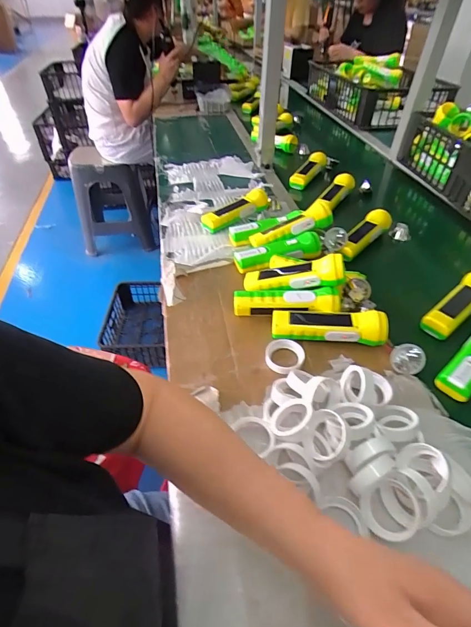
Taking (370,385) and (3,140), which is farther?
(3,140)

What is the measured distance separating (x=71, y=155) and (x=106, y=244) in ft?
1.273

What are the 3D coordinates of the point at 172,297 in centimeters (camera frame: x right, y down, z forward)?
(-10.2, -2.5, 55.9)

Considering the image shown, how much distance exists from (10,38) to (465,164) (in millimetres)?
1754

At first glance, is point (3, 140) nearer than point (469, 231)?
No

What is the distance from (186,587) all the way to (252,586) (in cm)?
6.1

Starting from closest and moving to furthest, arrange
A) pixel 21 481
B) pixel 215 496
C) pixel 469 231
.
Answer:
1. pixel 21 481
2. pixel 215 496
3. pixel 469 231

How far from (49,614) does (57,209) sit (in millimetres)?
1683

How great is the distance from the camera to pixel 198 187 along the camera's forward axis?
0.796 meters

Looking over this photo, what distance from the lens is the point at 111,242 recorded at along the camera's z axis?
1564 mm

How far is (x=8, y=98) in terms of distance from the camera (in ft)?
6.237

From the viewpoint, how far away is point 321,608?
0.297 m

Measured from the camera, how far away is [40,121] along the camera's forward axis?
1320 mm

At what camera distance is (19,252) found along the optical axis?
5.215 feet

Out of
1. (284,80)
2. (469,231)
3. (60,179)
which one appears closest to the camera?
(469,231)

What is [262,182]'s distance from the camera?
2.547ft

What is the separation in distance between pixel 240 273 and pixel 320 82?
633 mm

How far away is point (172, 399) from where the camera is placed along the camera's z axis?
338 millimetres

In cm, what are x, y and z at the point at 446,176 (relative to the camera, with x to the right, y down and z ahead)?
(45.7, -29.7, 75.3)

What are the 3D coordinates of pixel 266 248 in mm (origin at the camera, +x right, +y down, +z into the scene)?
(55, -116, 621)

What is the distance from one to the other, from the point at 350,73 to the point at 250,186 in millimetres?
451

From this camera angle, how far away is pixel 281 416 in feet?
1.360

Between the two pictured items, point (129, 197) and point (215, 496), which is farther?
point (129, 197)
